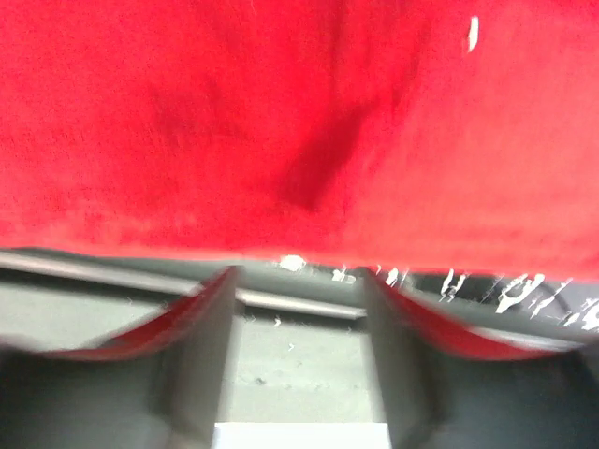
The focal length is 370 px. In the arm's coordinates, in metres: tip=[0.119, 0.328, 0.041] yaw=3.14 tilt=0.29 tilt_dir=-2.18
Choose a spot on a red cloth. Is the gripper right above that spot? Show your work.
Red cloth: pixel (335, 131)
Where the gripper would land: (288, 231)
Error right in the image ≈ 0.021 m
Error up in the image ≈ 0.047 m
Image right, in the arm's axes = (cos(yaw), sin(yaw)) = (cos(3.14), sin(3.14)) = (-1.000, 0.002)
Image up, in the arm's axes = (-sin(yaw), cos(yaw)) = (-0.002, -1.000)
Move = error right × image right + error up × image up = 0.021 × (-1.000, 0.002) + 0.047 × (-0.002, -1.000) = (-0.021, -0.047) m
New position = tip + move = (0.119, 0.328) + (-0.021, -0.047) = (0.098, 0.281) m
Distance to move = √((-0.021)² + (-0.047)²) = 0.051 m
Lined up (within 0.02 m)? 0.051 ≥ 0.02, so no
